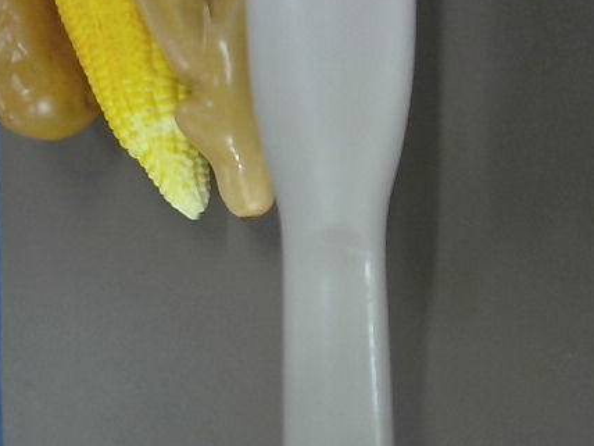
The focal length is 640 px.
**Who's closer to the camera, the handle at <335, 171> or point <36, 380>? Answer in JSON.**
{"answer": "handle at <335, 171>"}

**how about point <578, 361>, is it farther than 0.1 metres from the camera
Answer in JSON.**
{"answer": true}

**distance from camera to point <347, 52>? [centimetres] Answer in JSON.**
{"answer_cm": 14.0}

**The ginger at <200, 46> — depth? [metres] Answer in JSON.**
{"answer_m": 0.218}

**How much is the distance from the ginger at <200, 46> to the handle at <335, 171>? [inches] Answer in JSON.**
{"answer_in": 4.0}

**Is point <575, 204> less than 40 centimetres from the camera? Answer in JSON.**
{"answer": true}

